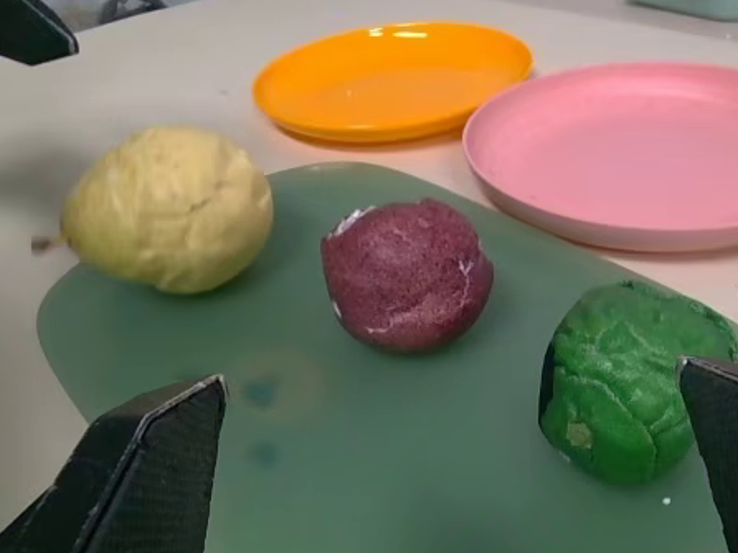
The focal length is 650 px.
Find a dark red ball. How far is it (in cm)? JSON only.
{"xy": [408, 271], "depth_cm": 22.7}
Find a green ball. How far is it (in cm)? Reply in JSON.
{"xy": [615, 418], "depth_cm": 17.6}
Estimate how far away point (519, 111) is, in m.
0.41
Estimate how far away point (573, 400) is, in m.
0.18
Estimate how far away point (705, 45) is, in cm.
48.4
